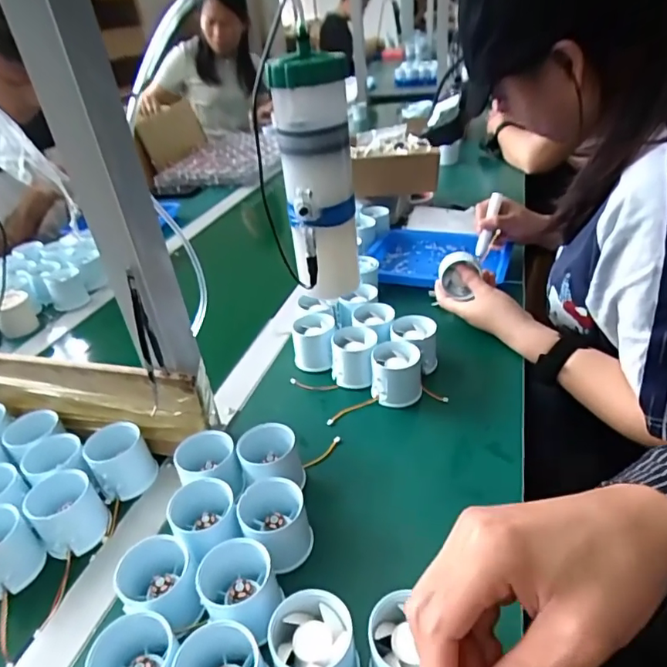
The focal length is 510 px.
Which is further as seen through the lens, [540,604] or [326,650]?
[326,650]

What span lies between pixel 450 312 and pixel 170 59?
80.13 inches

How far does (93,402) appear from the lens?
1.653 feet

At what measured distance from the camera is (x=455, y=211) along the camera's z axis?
964mm

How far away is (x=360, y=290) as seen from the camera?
68.5 cm

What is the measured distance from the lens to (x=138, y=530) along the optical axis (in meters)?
0.442

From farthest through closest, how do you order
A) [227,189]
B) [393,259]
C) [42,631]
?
1. [227,189]
2. [393,259]
3. [42,631]

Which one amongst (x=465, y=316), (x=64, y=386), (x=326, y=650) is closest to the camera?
(x=326, y=650)

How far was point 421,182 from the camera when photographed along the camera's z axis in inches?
42.73

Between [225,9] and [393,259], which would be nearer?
[393,259]

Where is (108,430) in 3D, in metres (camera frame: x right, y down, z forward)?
(-0.218, 0.094, 0.491)

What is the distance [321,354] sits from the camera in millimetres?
603

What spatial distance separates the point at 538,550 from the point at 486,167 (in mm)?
1301

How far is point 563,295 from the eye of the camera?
61.1 centimetres

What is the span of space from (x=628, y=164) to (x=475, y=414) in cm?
29.1

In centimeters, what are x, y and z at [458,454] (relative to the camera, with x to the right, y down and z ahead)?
(12.1, 11.7, 48.8)

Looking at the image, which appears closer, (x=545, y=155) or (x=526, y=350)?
(x=526, y=350)

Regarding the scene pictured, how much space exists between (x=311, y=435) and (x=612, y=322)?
329 mm

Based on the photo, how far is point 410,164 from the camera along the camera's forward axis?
3.284 ft

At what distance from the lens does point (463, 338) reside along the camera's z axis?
2.100 feet

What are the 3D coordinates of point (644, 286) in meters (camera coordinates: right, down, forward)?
(0.281, -0.042, 0.457)

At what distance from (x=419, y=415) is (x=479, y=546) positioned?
12.05 inches

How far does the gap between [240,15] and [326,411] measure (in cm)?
212.6
